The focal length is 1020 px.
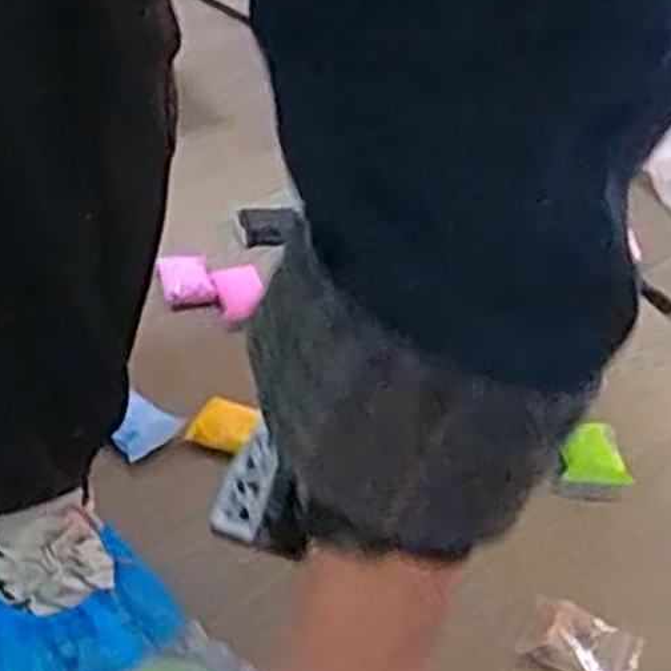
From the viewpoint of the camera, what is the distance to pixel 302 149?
11.52 inches

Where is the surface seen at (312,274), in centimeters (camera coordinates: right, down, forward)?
(-0.7, -1.5, 28.7)

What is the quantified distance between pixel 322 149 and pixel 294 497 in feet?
0.368

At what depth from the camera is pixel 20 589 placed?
53.5cm

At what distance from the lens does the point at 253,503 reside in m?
0.337

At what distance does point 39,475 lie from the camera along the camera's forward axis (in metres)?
0.520

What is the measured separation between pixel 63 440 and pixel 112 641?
4.90 inches

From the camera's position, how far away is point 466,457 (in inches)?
10.80

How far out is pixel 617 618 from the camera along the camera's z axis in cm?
68.5

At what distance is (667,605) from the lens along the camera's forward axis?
0.696 m

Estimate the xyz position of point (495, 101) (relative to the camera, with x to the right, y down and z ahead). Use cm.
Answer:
(4.3, -6.2, 29.7)

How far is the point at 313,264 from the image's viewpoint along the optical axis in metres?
0.287

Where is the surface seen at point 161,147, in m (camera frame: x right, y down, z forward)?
(-0.074, -0.077, 0.440)

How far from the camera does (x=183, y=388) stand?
2.952ft
